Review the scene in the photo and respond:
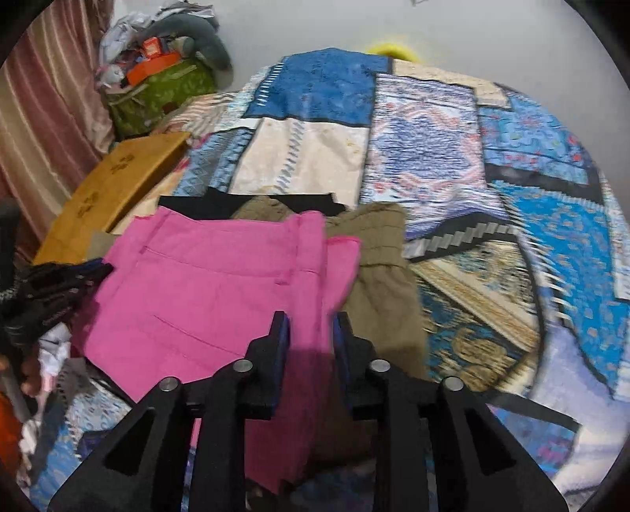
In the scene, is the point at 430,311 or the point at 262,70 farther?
the point at 262,70

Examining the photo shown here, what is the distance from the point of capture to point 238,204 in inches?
10.39

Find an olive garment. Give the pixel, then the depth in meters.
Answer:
(377,268), 0.152 meters

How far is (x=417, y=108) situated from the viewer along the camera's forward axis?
0.288 metres

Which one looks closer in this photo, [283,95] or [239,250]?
[239,250]

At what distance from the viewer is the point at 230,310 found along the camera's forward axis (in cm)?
14.4

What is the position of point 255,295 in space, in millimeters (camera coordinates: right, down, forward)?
(-32, 21, 146)

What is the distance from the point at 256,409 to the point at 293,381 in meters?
0.041

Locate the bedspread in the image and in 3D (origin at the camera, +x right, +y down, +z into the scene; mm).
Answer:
[433,157], at (169, -140, 276)

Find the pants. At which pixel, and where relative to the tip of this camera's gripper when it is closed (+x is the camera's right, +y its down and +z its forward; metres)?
[205,291], offset (-0.071, -0.016, 0.026)

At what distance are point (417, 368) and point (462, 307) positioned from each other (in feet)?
0.178

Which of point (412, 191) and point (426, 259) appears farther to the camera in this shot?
point (412, 191)

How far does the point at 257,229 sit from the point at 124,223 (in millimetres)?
257

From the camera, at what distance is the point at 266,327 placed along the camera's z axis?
0.438ft

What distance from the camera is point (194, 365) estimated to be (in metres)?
0.127

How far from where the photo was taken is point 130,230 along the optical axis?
0.691 feet

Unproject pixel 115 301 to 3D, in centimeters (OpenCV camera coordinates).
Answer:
(-16.8, 3.6, 16.3)

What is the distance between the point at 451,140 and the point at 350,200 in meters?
0.185

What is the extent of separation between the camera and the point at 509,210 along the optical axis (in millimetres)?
160

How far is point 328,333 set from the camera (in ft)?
0.402
